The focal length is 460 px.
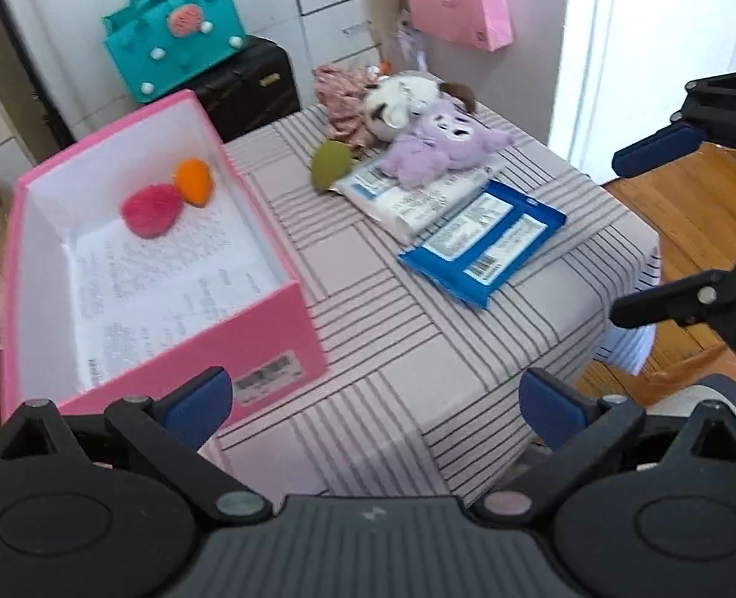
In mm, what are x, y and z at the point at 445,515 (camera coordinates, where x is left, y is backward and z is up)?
(-11, -58, -31)

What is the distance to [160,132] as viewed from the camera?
40.2 cm

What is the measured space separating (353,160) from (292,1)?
2.966ft

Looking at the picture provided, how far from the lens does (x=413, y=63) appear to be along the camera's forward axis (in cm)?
125.4

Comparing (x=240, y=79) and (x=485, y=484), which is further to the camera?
(x=240, y=79)

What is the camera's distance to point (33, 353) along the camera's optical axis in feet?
0.884

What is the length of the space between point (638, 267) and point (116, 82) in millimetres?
1165

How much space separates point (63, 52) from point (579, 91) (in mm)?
1252

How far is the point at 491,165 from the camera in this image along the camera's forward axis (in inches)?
16.19

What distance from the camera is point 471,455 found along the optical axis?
0.301m

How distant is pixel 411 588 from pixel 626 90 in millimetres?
1295

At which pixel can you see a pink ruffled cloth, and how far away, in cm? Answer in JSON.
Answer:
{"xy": [341, 94], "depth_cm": 41.5}

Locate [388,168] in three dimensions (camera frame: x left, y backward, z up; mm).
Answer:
(-18, -402, 118)

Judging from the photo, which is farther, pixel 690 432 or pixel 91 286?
pixel 91 286

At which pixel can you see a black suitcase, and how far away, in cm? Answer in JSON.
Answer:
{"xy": [251, 85], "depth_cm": 94.0}

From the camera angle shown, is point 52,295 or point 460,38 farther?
point 460,38

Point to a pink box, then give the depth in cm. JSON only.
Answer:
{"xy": [269, 352], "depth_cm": 26.5}

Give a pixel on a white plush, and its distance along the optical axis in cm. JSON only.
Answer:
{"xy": [404, 104], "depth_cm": 41.7}

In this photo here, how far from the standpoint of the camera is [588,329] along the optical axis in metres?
0.337

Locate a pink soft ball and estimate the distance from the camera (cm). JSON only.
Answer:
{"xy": [153, 208], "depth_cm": 40.7}

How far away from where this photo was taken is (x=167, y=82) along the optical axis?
2.829 ft

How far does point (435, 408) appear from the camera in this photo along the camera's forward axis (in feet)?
0.997

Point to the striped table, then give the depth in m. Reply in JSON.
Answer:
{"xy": [416, 352], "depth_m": 0.330}
